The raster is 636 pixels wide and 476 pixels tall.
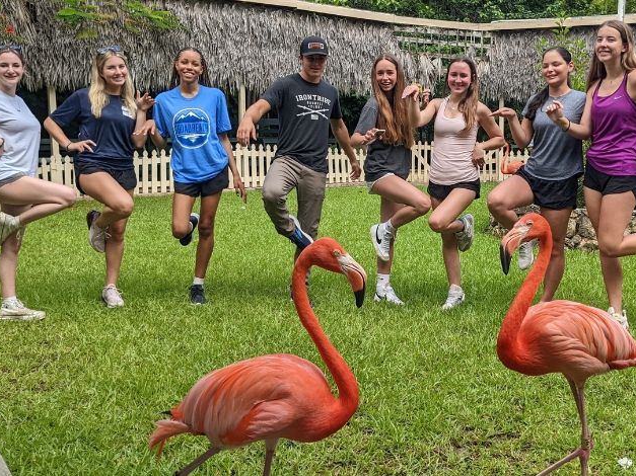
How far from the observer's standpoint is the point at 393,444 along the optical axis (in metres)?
3.85

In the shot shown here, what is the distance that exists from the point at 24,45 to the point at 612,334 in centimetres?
1435

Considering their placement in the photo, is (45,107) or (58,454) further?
(45,107)

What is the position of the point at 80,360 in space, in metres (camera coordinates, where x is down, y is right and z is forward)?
(0.85, -1.65, 5.19)

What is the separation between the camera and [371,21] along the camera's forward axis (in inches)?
790

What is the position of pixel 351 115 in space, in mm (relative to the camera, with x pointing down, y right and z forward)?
(-3822, 1048, 23110)

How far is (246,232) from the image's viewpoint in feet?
36.5

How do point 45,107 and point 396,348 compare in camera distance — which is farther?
point 45,107

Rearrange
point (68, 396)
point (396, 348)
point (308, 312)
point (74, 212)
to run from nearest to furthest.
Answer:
point (308, 312) < point (68, 396) < point (396, 348) < point (74, 212)

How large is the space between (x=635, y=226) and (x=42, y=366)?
25.5 ft

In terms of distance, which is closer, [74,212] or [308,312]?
[308,312]

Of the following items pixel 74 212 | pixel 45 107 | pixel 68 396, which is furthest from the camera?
pixel 45 107

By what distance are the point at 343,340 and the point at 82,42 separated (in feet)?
40.7

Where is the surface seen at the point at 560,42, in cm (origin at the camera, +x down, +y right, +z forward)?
(-370, 457, 1388)

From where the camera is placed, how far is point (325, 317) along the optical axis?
6223 millimetres

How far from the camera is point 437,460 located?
12.1 ft

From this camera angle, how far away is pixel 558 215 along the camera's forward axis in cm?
592

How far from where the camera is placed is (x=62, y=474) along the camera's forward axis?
3.51m

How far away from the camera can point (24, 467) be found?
3576mm

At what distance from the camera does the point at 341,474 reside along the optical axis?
354cm

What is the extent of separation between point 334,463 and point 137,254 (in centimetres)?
614

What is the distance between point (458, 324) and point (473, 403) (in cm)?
169

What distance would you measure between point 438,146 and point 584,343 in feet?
11.5
